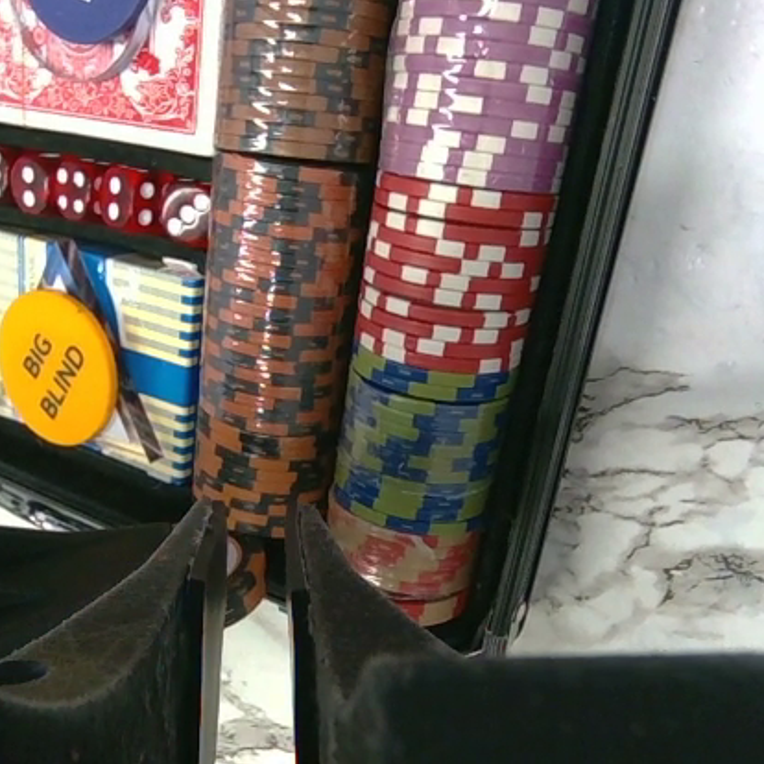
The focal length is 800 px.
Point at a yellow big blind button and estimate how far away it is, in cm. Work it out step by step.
Position in the image: (52, 344)
Edge pixels: (22, 295), (92, 435)
Size in the image = √((92 - 22)² + (435 - 295)²) = 157 px
Physical size ≈ 4.8 cm
Depth = focal length × physical size / size in the image = 800 × 4.8 / 157 = 24.5 cm
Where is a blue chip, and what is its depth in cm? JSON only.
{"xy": [107, 8], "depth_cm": 20.6}
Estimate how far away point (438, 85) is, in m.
0.16
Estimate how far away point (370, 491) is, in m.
0.19
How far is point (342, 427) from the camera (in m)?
0.20
